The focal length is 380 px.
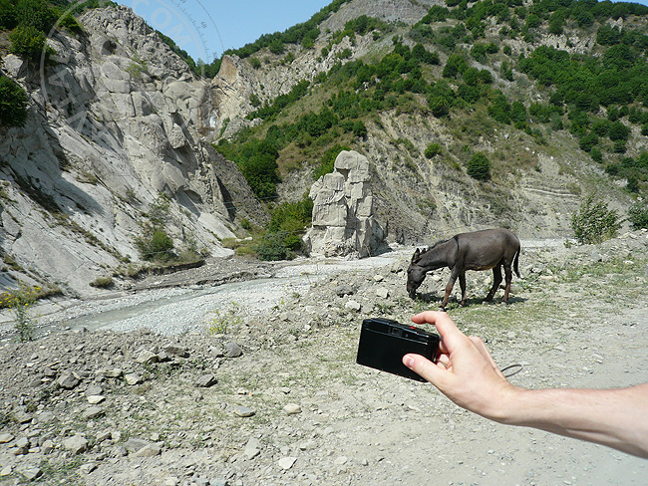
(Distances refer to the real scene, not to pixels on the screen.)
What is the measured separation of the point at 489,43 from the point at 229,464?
86.2m

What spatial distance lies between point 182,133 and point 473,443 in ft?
108

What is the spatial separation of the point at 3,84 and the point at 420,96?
52.8 m

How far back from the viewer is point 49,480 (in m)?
4.07

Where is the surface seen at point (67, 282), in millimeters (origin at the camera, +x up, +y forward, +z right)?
(-1585, 15484, -10335)

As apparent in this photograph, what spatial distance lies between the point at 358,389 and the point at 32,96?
2501 centimetres

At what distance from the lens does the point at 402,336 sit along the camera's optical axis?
2.06 m

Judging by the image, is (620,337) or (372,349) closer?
(372,349)

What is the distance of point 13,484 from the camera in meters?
4.01

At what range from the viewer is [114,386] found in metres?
6.06

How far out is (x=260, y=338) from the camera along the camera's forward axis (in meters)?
8.12

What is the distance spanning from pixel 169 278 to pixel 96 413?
14.6 meters

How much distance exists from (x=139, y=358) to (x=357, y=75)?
68301mm

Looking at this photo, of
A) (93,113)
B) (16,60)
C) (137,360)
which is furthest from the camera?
(93,113)

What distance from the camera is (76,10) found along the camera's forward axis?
4591 cm

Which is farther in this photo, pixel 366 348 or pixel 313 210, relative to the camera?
pixel 313 210

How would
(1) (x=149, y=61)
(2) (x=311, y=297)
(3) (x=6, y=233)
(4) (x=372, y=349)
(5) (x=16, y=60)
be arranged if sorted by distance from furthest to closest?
(1) (x=149, y=61)
(5) (x=16, y=60)
(3) (x=6, y=233)
(2) (x=311, y=297)
(4) (x=372, y=349)

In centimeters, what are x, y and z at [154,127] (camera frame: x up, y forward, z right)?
(882, 2947, -1302)

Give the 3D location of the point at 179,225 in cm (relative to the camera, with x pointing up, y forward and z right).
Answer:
(115, 2527, -946)

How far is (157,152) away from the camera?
95.8ft

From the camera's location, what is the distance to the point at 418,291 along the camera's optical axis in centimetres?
1127

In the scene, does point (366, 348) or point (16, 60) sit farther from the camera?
point (16, 60)

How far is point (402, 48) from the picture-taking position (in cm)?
6862
